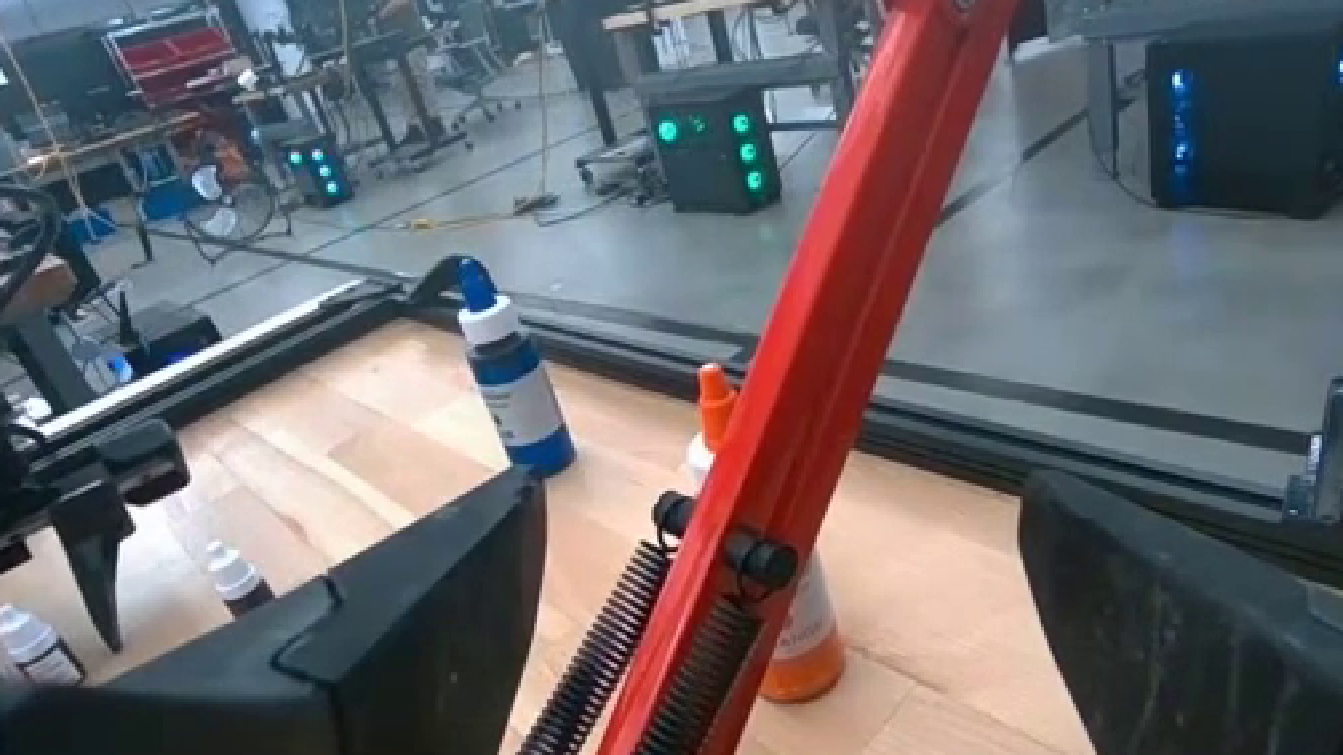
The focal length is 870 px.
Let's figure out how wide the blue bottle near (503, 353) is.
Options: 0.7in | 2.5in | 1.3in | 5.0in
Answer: 1.3in
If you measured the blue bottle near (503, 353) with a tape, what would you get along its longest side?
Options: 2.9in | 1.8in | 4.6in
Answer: 4.6in
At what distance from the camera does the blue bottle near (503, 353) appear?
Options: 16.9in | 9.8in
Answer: 16.9in
